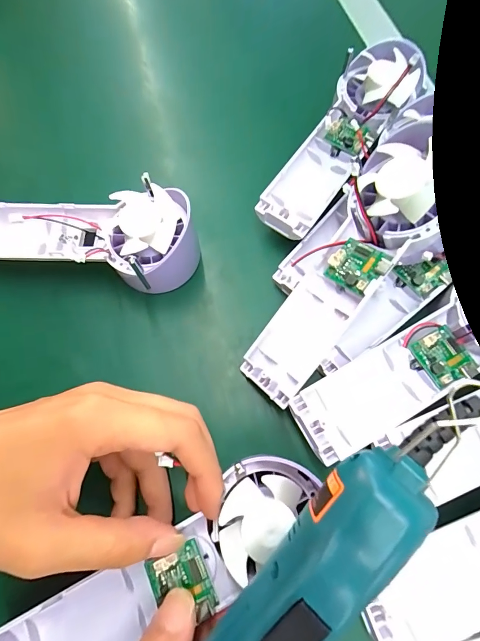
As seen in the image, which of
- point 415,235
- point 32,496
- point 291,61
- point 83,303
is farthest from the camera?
point 291,61

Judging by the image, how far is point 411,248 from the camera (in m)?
0.200

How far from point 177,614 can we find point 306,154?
29.0cm

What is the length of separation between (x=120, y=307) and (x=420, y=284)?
21.3 centimetres

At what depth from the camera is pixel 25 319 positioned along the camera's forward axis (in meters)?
0.254

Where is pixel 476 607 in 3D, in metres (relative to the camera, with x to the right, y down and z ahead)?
(0.115, 0.140, 0.168)

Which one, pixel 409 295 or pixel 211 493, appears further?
pixel 409 295

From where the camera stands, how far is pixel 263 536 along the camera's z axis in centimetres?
15.6

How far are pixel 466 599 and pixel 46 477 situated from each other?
0.208 metres

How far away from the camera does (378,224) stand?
0.210 m

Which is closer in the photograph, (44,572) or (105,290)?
(44,572)

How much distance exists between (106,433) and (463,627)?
19.2 centimetres

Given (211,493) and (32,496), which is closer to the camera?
(32,496)

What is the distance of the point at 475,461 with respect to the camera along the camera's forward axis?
7.72 inches

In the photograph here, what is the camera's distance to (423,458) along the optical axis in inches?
5.09

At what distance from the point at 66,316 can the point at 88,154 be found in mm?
973

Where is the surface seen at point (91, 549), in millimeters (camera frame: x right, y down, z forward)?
(-62, 96, 144)

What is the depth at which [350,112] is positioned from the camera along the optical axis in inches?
10.63

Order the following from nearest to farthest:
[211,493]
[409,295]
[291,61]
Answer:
[211,493], [409,295], [291,61]

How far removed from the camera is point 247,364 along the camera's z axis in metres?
0.225

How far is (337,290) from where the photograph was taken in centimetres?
22.0

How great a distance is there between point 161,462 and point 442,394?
0.525 ft

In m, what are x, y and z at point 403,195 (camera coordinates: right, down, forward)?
(0.090, -0.069, 0.189)
